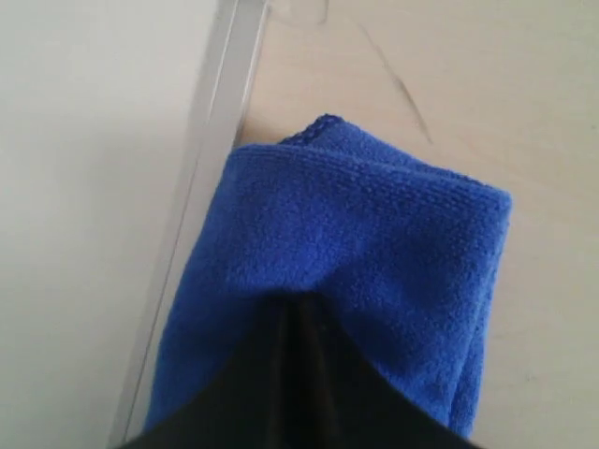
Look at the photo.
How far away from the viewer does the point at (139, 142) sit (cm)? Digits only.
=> 14.6
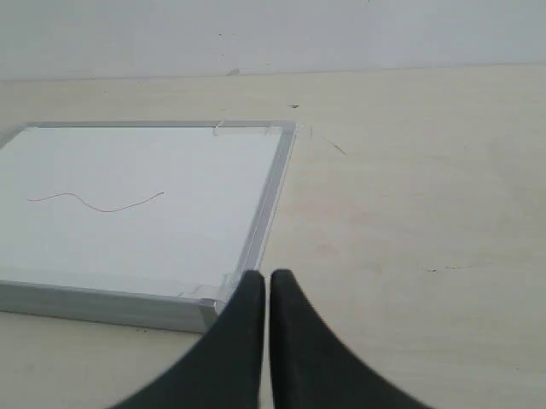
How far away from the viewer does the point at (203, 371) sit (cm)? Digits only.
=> 6.9
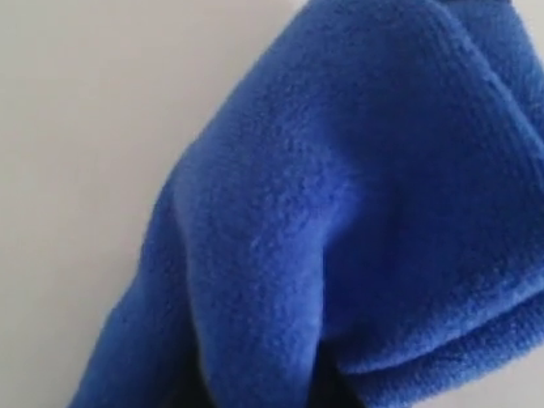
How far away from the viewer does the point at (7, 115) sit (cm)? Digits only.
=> 13.5
